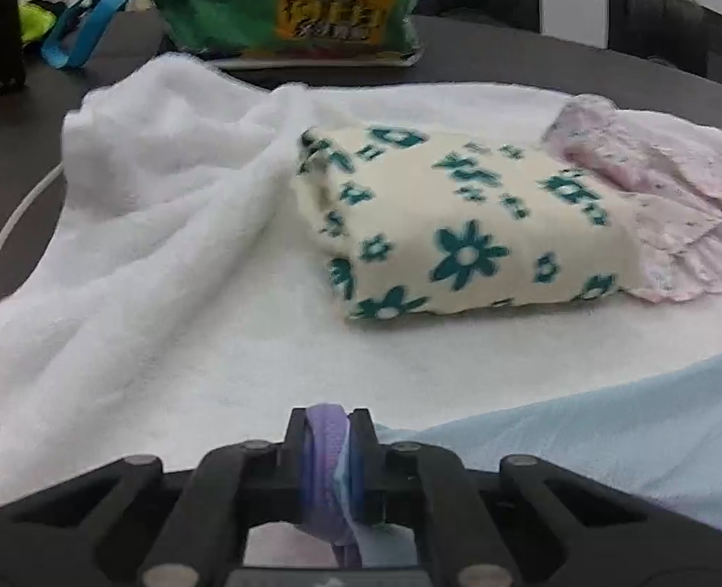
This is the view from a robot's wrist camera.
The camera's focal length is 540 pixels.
**Question:** Find the depth of the spot at pixel (508, 260). In mm, please.
**Answer:** The spot at pixel (508, 260) sits about 227 millimeters away.

**Question:** Give an estimate of the distance between the spot at pixel (508, 260) and the spot at pixel (598, 215). In mm, please.
**Answer:** Close to 63 millimeters.

**Question:** Is the spot at pixel (339, 348) further back in the scene than the spot at pixel (333, 16)?
**Answer:** nope

**Question:** So how much further back is the spot at pixel (339, 77) than the spot at pixel (97, 183), then? In mm, please.
**Answer:** Close to 278 millimeters.

**Question:** Quick one: depth of the spot at pixel (598, 215)? In mm, please.
**Answer:** Looks like 246 millimeters.

**Question:** Q: distance between the spot at pixel (339, 348) and the spot at pixel (333, 16)? In mm, please.
**Answer:** About 425 millimeters apart.

**Question:** Estimate the true distance between the spot at pixel (339, 77) and the spot at pixel (162, 538). In mm, please.
**Answer:** 527 millimeters

